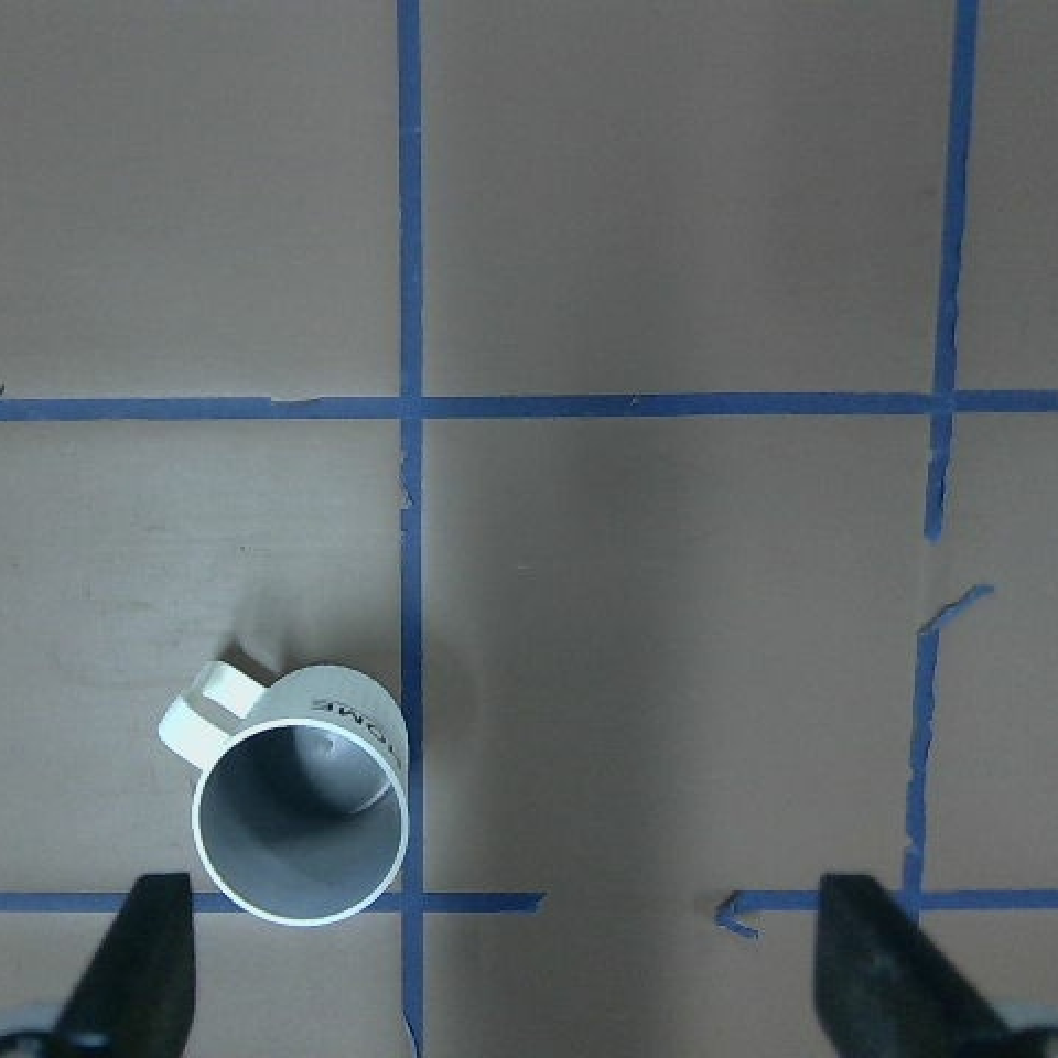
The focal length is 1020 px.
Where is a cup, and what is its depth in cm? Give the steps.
Position in the image: (303, 754)
Endpoints: (284, 677), (284, 922)
Span in the image = 922 − 677 = 245 px
Real span ≈ 10.5 cm
Depth = focal length × real span ÷ span in the image = 1020 × 10.5 ÷ 245 = 43.7 cm
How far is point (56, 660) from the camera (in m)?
0.482
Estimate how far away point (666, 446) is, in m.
0.464
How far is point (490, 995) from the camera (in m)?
0.501
